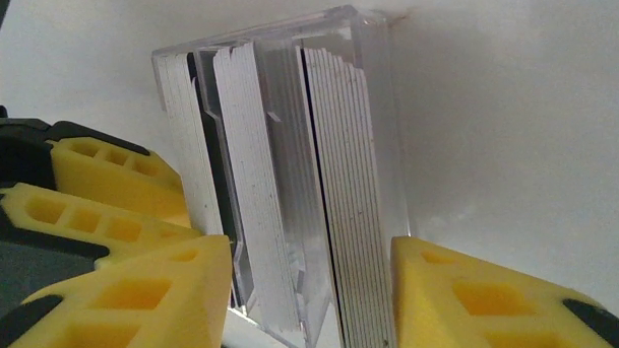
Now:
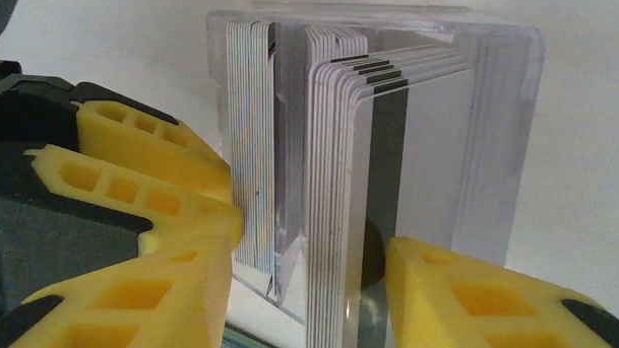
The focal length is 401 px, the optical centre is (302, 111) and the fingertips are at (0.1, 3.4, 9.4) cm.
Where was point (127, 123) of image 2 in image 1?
[98, 157]
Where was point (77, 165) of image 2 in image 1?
[43, 200]
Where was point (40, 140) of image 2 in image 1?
[12, 179]
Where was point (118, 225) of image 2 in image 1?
[75, 254]
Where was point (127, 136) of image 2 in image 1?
[97, 169]
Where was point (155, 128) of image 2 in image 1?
[125, 160]
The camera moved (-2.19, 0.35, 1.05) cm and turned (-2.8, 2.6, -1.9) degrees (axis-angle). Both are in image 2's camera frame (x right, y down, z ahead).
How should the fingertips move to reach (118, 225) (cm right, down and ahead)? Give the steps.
Match in image 1: (75, 254)
Lens distortion: small
Corrected for the turn = (75, 254) rotated by (2.8, -2.6, 1.9) degrees = (50, 228)
Parallax in x = 50 - 118 = -68 px
Pixels from centre = 50 - 302 = -252 px
Depth = (focal length * move right - pixels from centre * move ahead) / parallax = (401 * (-2.19) - (-252) * 1.05) / (-68) = (-878.19 - (-264.6)) / (-68) = -613.59 / (-68) = 9.0 cm
Right of the camera = (x - centre x) * depth / focal length = (118 - 302) * 9.0 / 401 = -4.1 cm
Down from the camera = (y - centre y) * depth / focal length = (225 - 111) * 9.0 / 401 = 2.6 cm
Offset = (right, down, depth) - fingertips = (-4.1, 2.6, 9.0) - (0.1, 3.4, 9.4) = (-4.2, -0.8, -0.4) cm
Would the fingertips close on that exact spot? maybe
